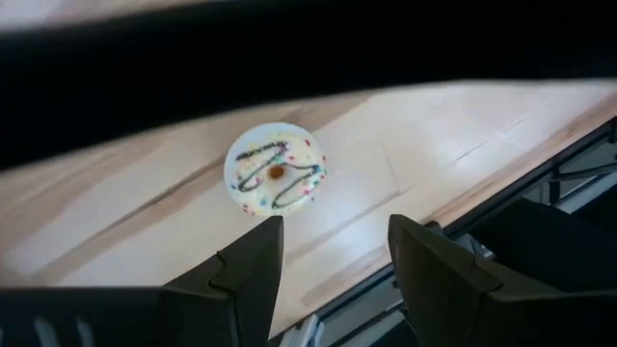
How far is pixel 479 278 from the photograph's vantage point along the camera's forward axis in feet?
0.206

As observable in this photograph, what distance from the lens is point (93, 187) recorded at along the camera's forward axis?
0.145 meters

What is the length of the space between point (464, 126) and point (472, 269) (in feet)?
0.519

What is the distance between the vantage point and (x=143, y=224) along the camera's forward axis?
0.161 meters

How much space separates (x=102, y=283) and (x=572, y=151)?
34.5 cm

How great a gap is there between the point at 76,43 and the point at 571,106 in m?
0.300

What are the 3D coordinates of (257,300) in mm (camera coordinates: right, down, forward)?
(-12, 29, 73)

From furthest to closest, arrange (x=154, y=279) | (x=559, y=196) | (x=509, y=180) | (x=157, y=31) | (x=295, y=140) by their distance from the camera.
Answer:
(x=559, y=196)
(x=509, y=180)
(x=154, y=279)
(x=295, y=140)
(x=157, y=31)

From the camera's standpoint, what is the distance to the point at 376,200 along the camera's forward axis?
208mm

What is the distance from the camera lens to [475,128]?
206 mm

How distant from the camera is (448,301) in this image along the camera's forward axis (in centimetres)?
6.9

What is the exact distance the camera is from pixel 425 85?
17.7cm

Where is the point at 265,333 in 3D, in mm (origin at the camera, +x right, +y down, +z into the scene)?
(-12, 42, 82)

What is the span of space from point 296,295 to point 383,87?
0.156 metres

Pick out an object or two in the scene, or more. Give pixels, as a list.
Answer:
- cream donut (277, 171)

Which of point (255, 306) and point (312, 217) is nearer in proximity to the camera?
point (255, 306)

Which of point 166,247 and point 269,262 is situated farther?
point 166,247

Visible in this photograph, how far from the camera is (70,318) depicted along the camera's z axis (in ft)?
0.113
